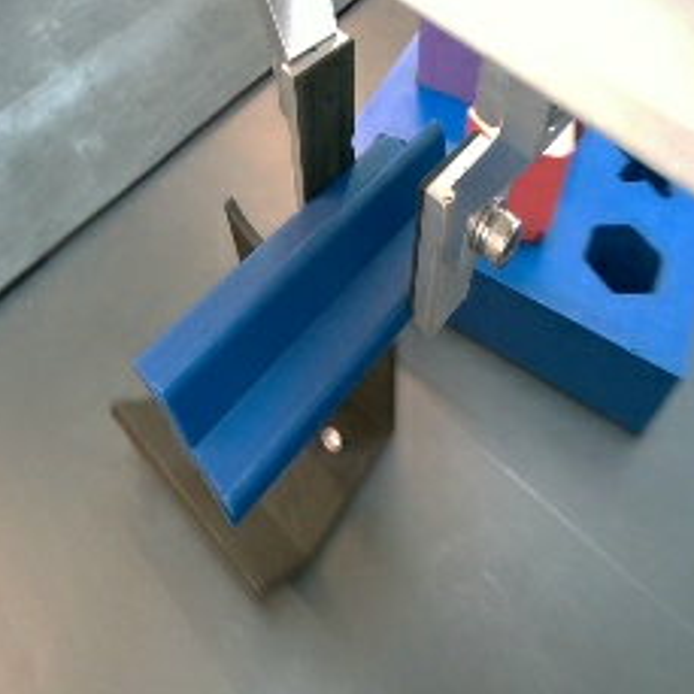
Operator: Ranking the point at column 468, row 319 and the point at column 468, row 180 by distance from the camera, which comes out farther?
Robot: The point at column 468, row 319.
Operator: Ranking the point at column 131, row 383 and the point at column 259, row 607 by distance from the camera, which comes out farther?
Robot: The point at column 131, row 383.
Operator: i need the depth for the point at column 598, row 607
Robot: Around 23.6 cm.
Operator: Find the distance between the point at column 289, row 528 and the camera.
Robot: Around 25.7 cm.
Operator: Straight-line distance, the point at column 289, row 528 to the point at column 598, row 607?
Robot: Around 16.1 cm.
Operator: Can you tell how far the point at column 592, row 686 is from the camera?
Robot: Around 22.2 cm.
